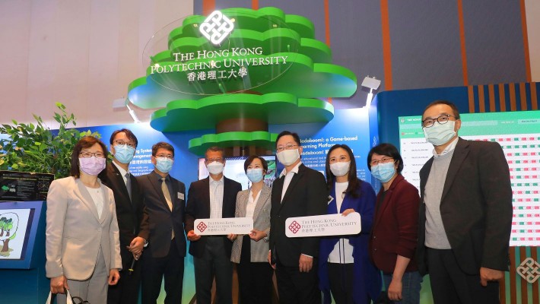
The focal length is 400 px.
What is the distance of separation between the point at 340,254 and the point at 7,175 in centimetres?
255

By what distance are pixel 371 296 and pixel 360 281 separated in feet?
0.43

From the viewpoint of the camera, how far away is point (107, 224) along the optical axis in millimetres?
2834

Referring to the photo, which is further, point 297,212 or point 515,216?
point 515,216

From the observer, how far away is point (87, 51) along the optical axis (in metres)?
6.89

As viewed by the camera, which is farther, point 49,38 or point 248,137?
point 49,38

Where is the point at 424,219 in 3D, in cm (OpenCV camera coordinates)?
(97, 43, 252)

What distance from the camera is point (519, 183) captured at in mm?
4051

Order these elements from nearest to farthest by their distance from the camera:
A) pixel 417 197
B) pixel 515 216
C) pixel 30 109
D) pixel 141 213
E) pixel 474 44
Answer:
pixel 417 197 → pixel 141 213 → pixel 515 216 → pixel 474 44 → pixel 30 109

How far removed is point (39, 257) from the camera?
9.36 feet

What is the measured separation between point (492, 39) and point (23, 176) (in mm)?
6052

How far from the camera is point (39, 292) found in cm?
285

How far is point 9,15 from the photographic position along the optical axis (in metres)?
7.30

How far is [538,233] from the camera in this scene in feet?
12.9

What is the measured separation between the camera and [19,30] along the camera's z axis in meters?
7.23

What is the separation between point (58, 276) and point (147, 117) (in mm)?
3983

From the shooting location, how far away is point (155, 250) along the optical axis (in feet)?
11.1

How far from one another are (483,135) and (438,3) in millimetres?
2739

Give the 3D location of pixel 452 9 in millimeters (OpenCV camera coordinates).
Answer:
(2711, -2114, 5914)

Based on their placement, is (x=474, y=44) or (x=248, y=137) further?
(x=474, y=44)

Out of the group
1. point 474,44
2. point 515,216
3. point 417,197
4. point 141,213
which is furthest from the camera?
point 474,44

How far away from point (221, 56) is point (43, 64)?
17.8ft

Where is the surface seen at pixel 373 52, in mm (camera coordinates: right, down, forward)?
(1535, -1479, 5945)
